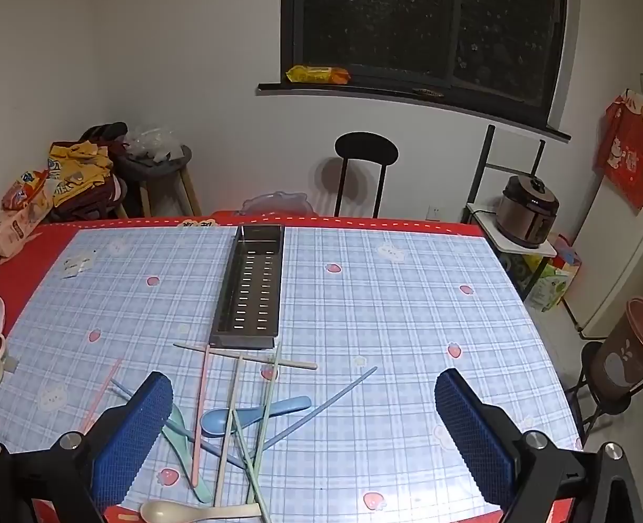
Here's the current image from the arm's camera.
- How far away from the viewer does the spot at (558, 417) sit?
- 38.1cm.
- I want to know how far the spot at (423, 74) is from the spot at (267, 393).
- 145.8cm.
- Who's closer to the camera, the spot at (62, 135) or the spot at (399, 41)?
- The spot at (62, 135).
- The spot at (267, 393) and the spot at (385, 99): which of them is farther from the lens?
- The spot at (385, 99).
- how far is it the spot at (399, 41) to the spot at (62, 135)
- 146.4cm.
